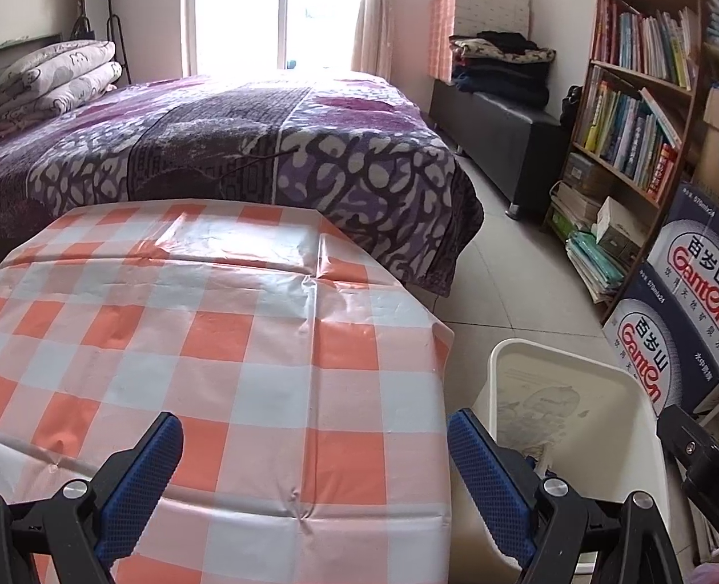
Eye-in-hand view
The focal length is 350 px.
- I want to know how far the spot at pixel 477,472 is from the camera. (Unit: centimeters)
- Around 8.8 cm.
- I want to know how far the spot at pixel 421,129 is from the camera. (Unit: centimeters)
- Around 59.8 cm.
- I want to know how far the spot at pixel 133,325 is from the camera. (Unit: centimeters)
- Around 27.9 cm.
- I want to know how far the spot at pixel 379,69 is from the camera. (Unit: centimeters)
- Around 198.9 cm.
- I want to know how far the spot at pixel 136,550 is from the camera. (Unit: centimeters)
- Around 14.0 cm.
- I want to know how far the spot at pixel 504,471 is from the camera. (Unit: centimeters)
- Around 7.8 cm.
